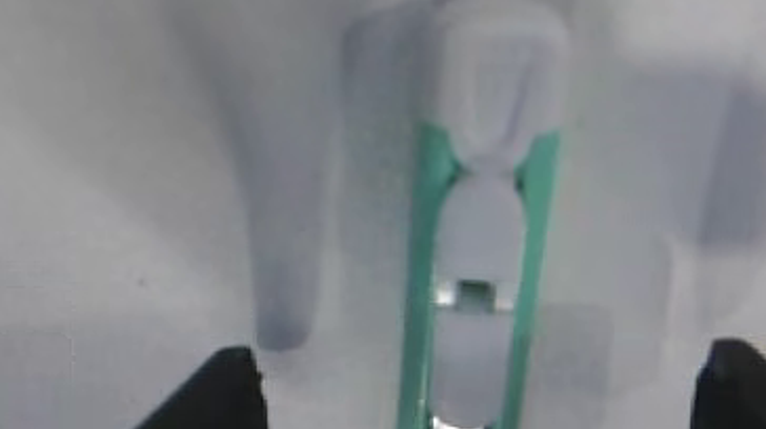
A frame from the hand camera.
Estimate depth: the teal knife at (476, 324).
About 11.6 cm from the camera.
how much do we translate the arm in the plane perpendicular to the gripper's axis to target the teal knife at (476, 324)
0.0 cm to the right and 0.8 cm up should do it.
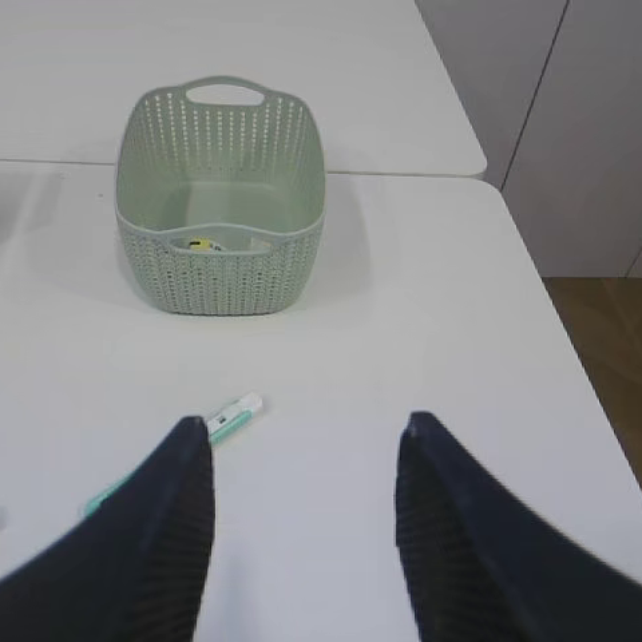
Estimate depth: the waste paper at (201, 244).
About 43.3 cm from the camera.
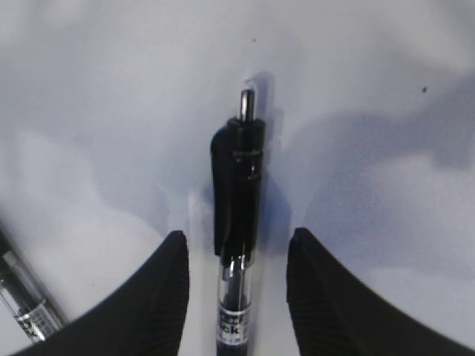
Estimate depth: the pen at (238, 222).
About 11.4 cm from the camera.
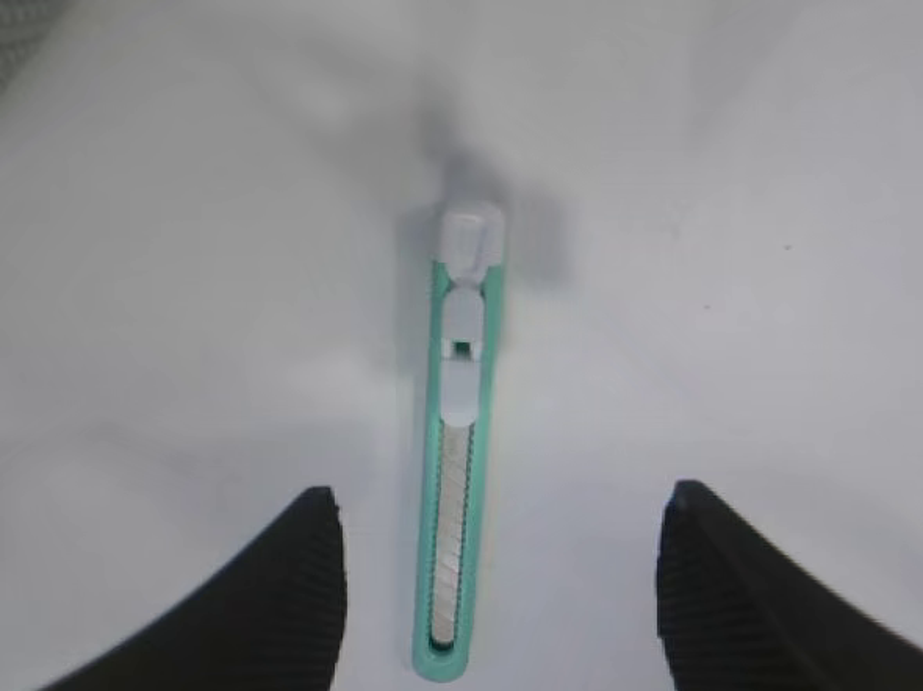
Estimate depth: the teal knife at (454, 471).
About 19.1 cm from the camera.
